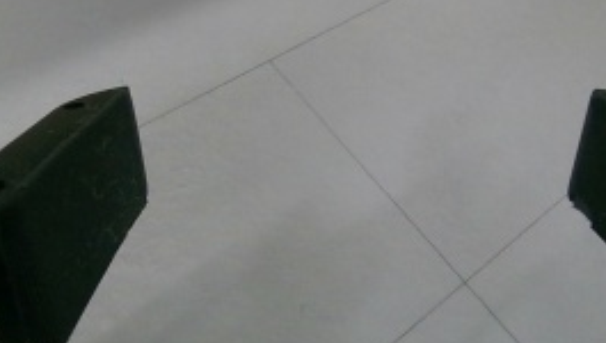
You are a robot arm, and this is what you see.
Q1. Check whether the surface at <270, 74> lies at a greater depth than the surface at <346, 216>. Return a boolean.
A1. True

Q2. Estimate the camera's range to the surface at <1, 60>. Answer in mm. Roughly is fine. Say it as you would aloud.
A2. One hundred sixty-two millimetres.

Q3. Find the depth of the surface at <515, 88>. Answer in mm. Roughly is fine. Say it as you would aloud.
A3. One hundred sixty-five millimetres.

